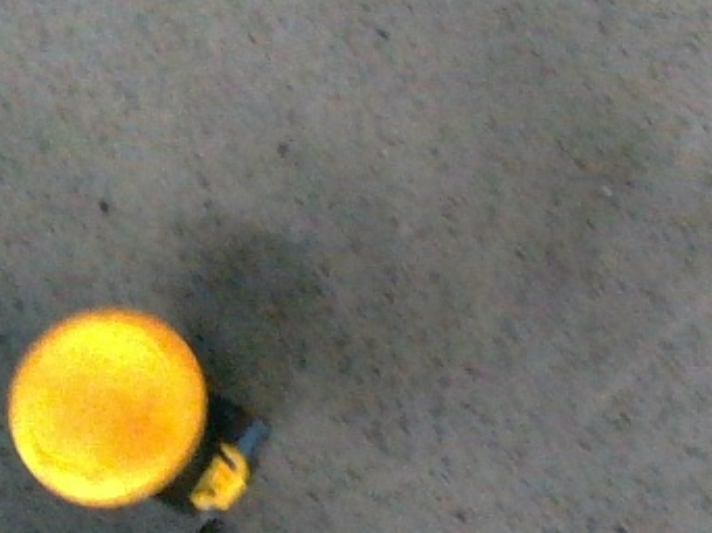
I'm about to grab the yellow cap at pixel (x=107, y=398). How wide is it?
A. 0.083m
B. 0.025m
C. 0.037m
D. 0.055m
C.
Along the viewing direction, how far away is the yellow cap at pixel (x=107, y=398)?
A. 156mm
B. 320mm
A.
